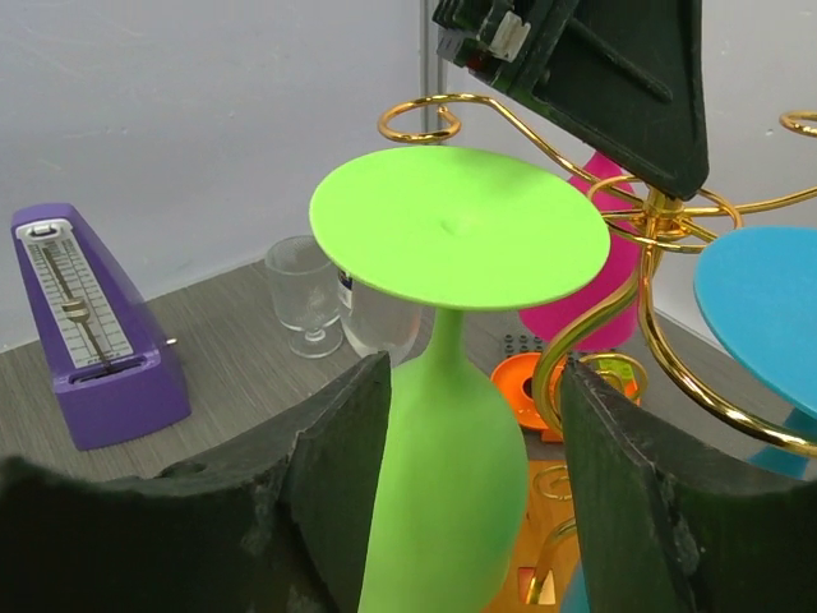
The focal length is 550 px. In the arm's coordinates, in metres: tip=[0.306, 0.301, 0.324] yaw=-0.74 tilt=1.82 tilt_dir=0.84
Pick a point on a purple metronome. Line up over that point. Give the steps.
Purple metronome: at (111, 360)
Going straight down, the gripper lands at: (470, 370)
Gap right in the image ≈ -0.299 m
Gap up in the image ≈ 0.237 m
Image right, in the arm's axes = (cos(yaw), sin(yaw)) = (cos(-0.74), sin(-0.74)) = (0.738, -0.674)
Image up, in the arm's axes = (-sin(yaw), cos(yaw)) = (0.674, 0.738)
Move = gap right * image right + gap up * image up = -0.299 * (0.738, -0.674) + 0.237 * (0.674, 0.738) = (-0.061, 0.376) m
Goal = tip + move = (0.306, 0.301) + (-0.061, 0.376) = (0.245, 0.677) m
Distance to move = sqrt((-0.061)^2 + 0.376^2) = 0.381 m
Lined up already (within 0.02 m)? 0.381 >= 0.02, so no
